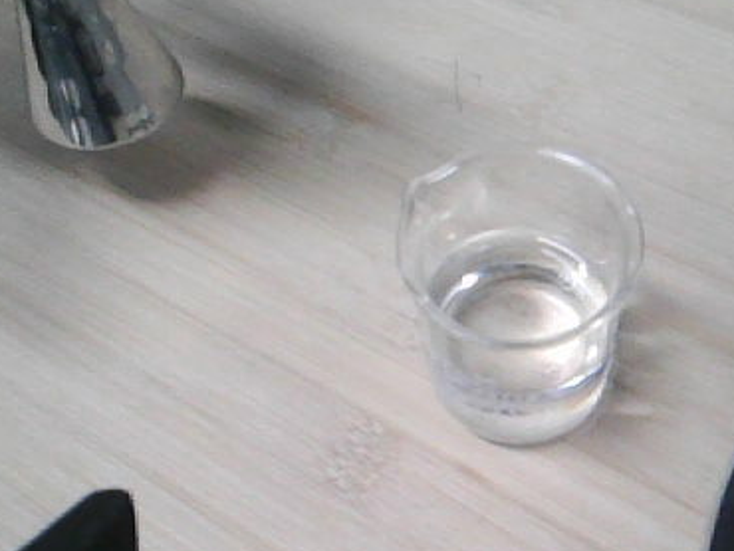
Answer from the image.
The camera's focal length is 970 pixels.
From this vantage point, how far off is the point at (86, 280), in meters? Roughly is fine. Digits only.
0.27

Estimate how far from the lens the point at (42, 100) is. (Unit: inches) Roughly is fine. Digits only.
10

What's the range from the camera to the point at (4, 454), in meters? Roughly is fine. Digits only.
0.25

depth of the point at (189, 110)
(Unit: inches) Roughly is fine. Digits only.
12

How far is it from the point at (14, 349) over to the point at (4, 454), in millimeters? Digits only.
29

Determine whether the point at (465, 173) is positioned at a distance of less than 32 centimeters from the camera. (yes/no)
Yes

